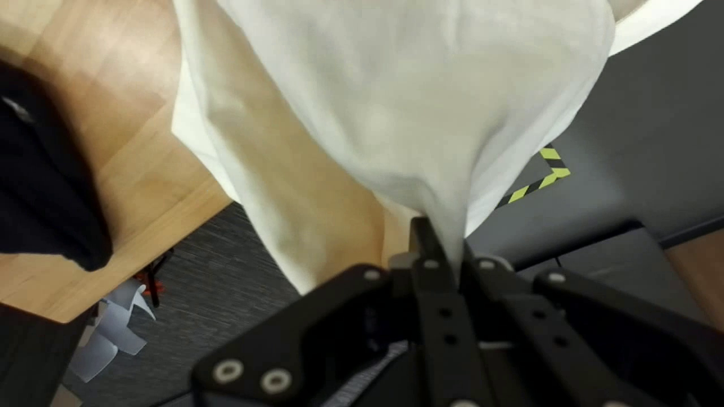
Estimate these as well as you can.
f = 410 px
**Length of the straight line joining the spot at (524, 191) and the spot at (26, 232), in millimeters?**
1671

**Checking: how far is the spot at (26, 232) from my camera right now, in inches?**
12.8

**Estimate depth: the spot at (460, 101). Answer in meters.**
0.162

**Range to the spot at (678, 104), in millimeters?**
1415

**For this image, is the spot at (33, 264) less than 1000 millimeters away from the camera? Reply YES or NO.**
YES

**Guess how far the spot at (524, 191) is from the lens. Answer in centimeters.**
171.0

